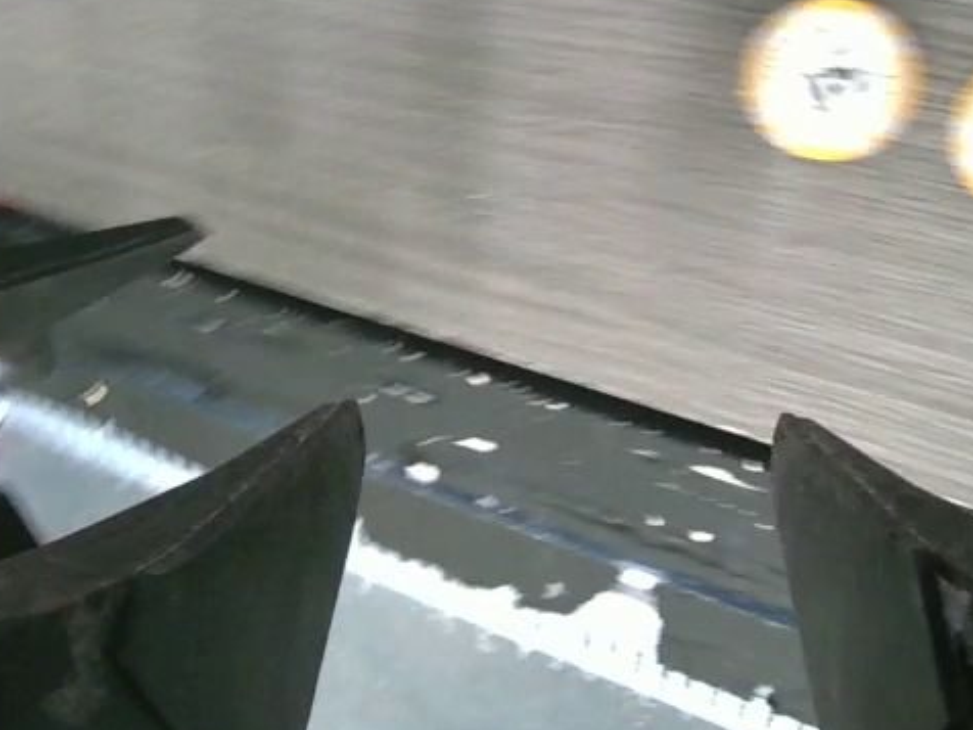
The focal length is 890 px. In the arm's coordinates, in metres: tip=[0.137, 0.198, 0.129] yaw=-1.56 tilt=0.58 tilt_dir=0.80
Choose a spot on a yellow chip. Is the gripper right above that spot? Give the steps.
Yellow chip: at (830, 54)
Spot straight below the gripper: (753, 210)
Offset right in the image ≈ 0.016 m
Offset up in the image ≈ 0.045 m
Image right, in the arm's axes = (cos(yaw), sin(yaw)) = (cos(-1.56), sin(-1.56)) = (0.011, -1.000)
Image up, in the arm's axes = (-sin(yaw), cos(yaw)) = (1.000, 0.011)
Move = offset right × image right + offset up × image up = 0.016 × (0.011, -1.000) + 0.045 × (1.000, 0.011) = (0.045, -0.016) m
New position = tip + move = (0.137, 0.198) + (0.045, -0.016) = (0.182, 0.182) m
Length of the move = √(0.045² + (-0.016)²) = 0.048 m
Lined up (within 0.02 m)? 0.048 ≥ 0.02, so no
